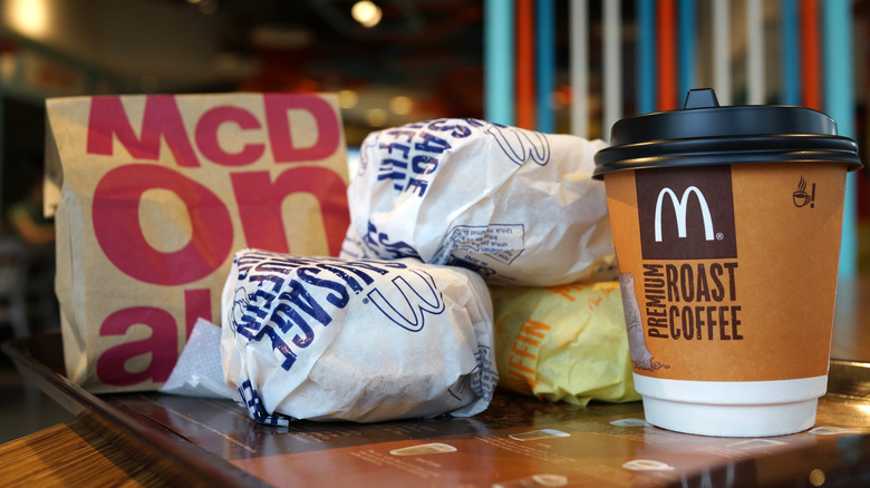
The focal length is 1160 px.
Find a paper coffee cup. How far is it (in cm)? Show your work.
Position in the image: (728, 261)
Edge pixels: (712, 90), (732, 435)
Size in pixels = sqrt((732 - 712)^2 + (435 - 90)^2) = 346 px
True size: about 11.8 cm
Depth = focal length * true size / size in pixels = 1160 * 11.8 / 346 = 39.6 cm
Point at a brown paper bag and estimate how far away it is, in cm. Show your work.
Position in the image: (177, 214)
Edge pixels: (61, 314), (329, 96)
Size in pixels = sqrt((329 - 61)^2 + (314 - 96)^2) = 345 px
True size: about 16.0 cm
Depth = focal length * true size / size in pixels = 1160 * 16.0 / 345 = 53.8 cm
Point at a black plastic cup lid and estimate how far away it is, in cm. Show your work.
Position in the image: (724, 137)
Edge pixels: (597, 153), (851, 139)
Size in pixels = sqrt((851 - 597)^2 + (153 - 139)^2) = 254 px
True size: about 8.6 cm
Depth = focal length * true size / size in pixels = 1160 * 8.6 / 254 = 39.3 cm
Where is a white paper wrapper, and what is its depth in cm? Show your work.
Position in the image: (355, 339)
Edge pixels: (223, 330), (491, 348)
Size in pixels = sqrt((491 - 223)^2 + (348 - 330)^2) = 269 px
True size: about 9.8 cm
Depth = focal length * true size / size in pixels = 1160 * 9.8 / 269 = 42.3 cm
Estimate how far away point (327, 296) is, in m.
0.420
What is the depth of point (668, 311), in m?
0.406
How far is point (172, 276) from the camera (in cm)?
52.7
